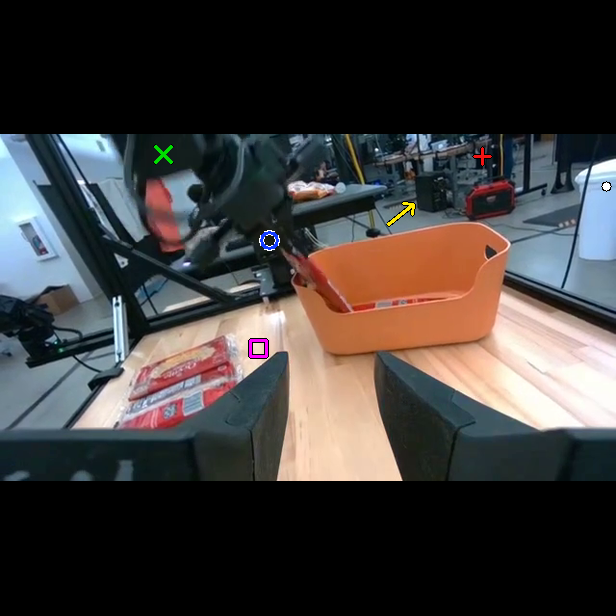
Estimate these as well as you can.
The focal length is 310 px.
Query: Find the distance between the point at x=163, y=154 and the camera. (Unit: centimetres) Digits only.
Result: 22.7
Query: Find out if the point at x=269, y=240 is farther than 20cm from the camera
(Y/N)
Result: Y
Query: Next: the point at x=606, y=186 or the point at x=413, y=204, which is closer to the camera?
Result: point at x=606, y=186
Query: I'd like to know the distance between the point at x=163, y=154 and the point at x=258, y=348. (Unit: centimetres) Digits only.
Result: 36.8
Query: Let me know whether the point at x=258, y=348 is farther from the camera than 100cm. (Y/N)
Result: N
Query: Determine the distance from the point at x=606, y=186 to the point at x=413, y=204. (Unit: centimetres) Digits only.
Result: 340.0
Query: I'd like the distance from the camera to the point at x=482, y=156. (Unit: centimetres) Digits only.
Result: 408.9
